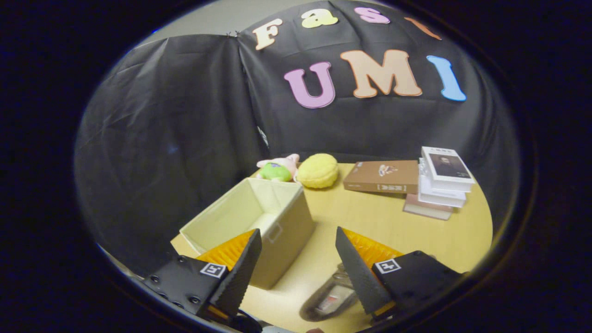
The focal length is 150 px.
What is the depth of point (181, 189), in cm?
58.9
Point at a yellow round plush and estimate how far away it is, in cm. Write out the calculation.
Pixel: (317, 169)
Opposite edges: (298, 170), (337, 170)
Apparent size = 337 - 298 = 39 px
True size ≈ 15.5 cm
Distance from the camera = focal length × true size / apparent size = 150 × 15.5 / 39 = 59.6 cm
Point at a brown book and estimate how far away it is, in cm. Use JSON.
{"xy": [377, 176], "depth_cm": 49.1}
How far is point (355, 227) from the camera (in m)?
0.384
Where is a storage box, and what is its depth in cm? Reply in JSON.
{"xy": [264, 205], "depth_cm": 48.9}
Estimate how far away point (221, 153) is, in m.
0.799
